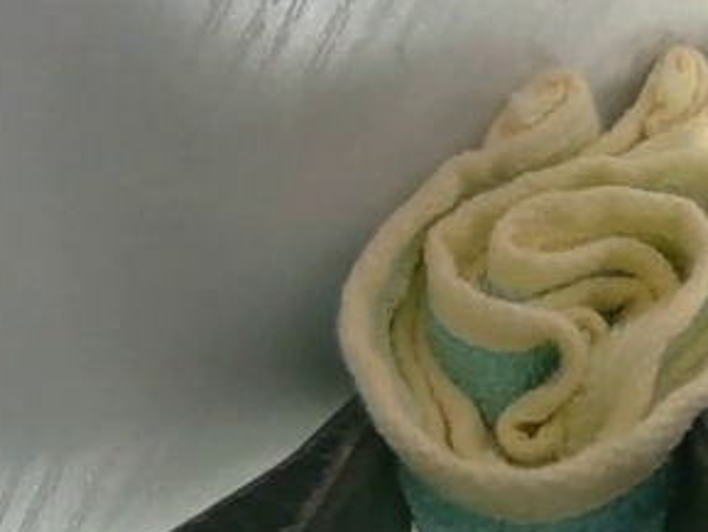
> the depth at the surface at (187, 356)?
12.5 cm, roughly.
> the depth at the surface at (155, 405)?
12.7 cm, roughly.
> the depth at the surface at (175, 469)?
13.5 cm, roughly.
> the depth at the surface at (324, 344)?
13.8 cm, roughly.
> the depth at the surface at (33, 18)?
9.5 cm, roughly.
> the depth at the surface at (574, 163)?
12.9 cm, roughly.
